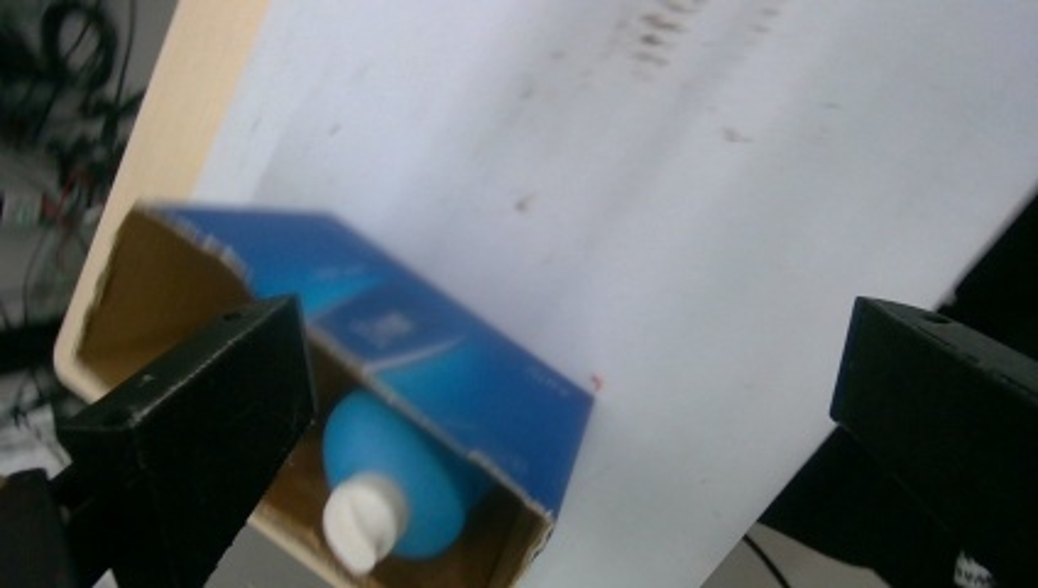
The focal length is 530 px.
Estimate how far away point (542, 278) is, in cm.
37.9
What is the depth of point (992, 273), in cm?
33.5
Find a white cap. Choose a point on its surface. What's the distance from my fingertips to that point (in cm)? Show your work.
Where the fingertips would meet: at (564, 329), depth ≈ 11.4 cm
White cap: at (363, 520), depth ≈ 20.9 cm
Forward = object depth - fingertip depth = 20.9 - 11.4 = 9.5 cm
Right of the fingertips ≈ -7.1 cm
Down from the fingertips ≈ 8.2 cm
Straight-line distance = sqrt(forward^2 + right^2 + down^2) = sqrt(9.5^2 + (-7.1)^2 + 8.2^2) = 14.4 cm
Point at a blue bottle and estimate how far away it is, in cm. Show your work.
Position in the image: (400, 471)
Opposite edges: (323, 456), (447, 545)
Span in the image = sqrt((447 - 323)^2 + (545 - 456)^2) = 153 px
Physical span ≈ 7.3 cm
Distance = focal length * physical span / span in the image = 530 * 7.3 / 153 = 25.3 cm
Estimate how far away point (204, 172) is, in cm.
42.9
